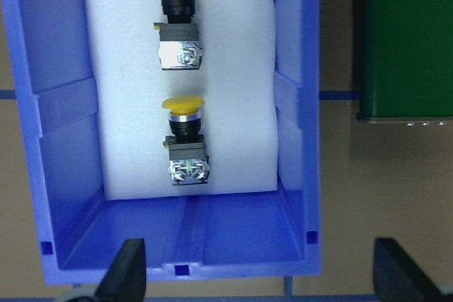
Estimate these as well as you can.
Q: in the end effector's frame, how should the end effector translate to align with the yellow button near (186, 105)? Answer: 5.6 centimetres left and 4.3 centimetres up should do it.
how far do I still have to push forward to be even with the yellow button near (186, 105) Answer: 17.8 centimetres forward.
